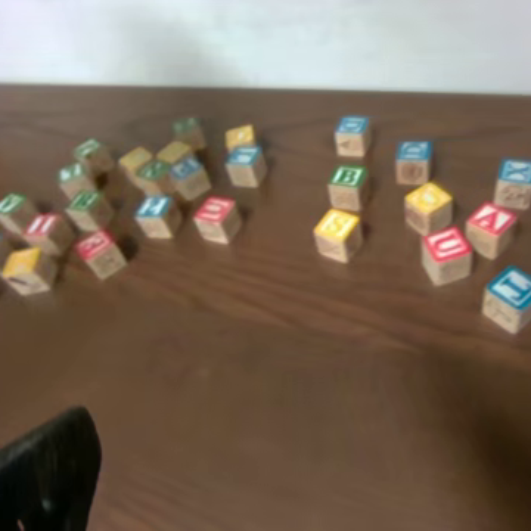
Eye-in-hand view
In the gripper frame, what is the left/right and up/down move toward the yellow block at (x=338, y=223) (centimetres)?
right: 0.7 cm, down: 6.8 cm
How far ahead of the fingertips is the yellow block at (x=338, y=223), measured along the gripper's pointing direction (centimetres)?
roughly 31.4 cm
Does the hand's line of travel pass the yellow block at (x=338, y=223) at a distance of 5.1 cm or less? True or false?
false
